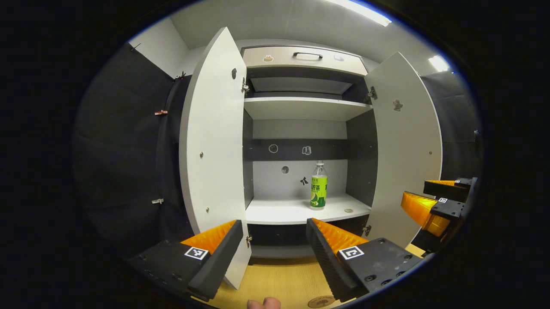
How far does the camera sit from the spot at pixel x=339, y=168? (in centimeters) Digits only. 67.4
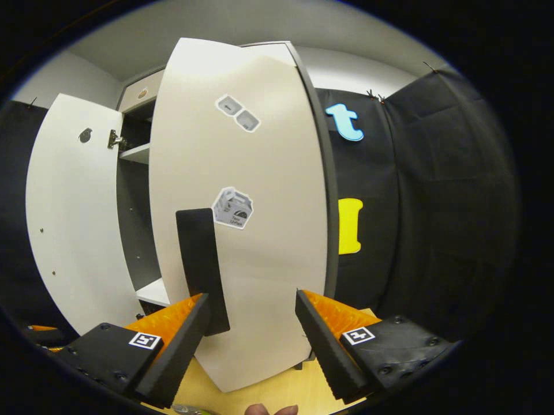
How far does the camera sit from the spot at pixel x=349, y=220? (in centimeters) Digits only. 91.9
